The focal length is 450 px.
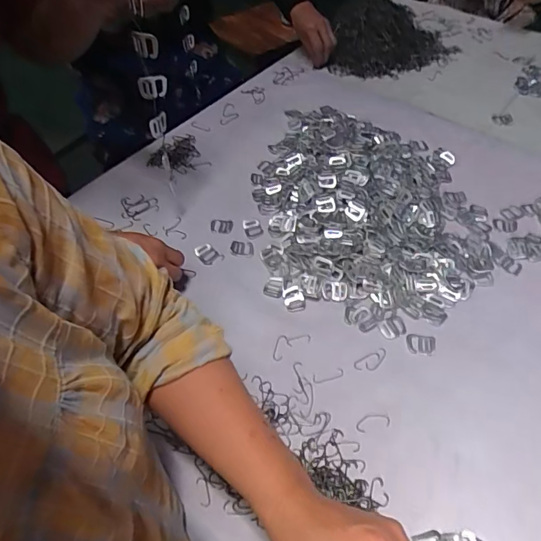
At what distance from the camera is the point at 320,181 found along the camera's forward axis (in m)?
0.666

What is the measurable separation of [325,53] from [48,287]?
83.8 centimetres

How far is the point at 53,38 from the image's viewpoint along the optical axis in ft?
1.998

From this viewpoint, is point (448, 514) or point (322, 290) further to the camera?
point (322, 290)

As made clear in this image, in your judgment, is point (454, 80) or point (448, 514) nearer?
point (448, 514)

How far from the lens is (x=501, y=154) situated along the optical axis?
2.506ft

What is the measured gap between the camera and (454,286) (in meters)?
0.589

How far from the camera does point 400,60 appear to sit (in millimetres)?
920

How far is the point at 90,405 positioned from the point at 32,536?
2.73 inches

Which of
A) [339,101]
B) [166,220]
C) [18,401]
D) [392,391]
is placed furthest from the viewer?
[339,101]

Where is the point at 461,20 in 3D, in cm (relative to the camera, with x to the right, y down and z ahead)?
(44.7, -58.3, 105.6)

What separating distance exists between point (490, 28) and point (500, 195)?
1.949 ft

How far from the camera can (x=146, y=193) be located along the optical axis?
0.714 metres

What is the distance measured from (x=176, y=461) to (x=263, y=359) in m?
0.147

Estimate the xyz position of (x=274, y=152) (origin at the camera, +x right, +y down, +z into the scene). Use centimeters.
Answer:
(0.7, -20.0, 76.6)

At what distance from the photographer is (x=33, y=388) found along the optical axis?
238 mm

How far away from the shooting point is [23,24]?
612 millimetres

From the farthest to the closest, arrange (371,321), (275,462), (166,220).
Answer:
(166,220), (371,321), (275,462)

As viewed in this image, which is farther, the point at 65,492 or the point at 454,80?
the point at 454,80

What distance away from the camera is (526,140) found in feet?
2.564

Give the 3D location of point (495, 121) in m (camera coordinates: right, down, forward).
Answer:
(0.403, -0.266, 0.809)

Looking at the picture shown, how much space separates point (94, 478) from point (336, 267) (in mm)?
406

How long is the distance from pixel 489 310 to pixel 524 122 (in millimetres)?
442
